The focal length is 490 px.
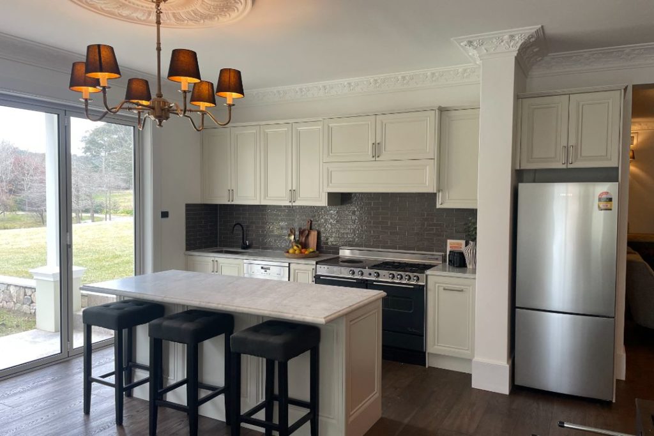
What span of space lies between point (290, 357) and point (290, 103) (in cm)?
357

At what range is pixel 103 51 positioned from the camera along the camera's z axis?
2.53 metres

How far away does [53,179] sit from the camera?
4430 millimetres

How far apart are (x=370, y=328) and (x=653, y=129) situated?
20.9ft

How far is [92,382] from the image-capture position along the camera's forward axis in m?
3.38

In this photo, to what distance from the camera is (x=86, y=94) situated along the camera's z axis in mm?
2705

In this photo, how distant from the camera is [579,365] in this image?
12.1ft

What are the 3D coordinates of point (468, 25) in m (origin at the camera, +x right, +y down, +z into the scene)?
(1.00, -1.36, 3.47)

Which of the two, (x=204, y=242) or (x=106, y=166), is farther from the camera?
(x=204, y=242)

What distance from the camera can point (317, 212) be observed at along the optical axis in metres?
5.55

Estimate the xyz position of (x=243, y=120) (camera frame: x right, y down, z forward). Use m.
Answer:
(-1.00, -1.17, 5.89)

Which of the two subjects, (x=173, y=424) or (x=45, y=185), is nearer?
(x=173, y=424)

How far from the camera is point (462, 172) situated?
4.43 metres

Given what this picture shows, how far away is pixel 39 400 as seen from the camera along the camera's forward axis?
3.65 metres

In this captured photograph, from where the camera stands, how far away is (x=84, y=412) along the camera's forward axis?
11.2ft

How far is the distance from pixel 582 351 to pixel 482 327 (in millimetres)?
729

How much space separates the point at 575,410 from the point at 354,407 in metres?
1.75

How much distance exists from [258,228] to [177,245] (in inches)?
37.9

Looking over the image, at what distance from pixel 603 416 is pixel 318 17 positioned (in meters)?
3.43

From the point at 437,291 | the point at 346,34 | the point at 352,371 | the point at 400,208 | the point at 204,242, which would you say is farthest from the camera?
the point at 204,242

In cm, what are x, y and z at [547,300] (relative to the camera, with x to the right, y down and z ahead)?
(170, 63, 377)

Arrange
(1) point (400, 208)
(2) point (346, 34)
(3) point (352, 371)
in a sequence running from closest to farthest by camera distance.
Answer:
1. (3) point (352, 371)
2. (2) point (346, 34)
3. (1) point (400, 208)

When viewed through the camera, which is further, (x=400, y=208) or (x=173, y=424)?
(x=400, y=208)
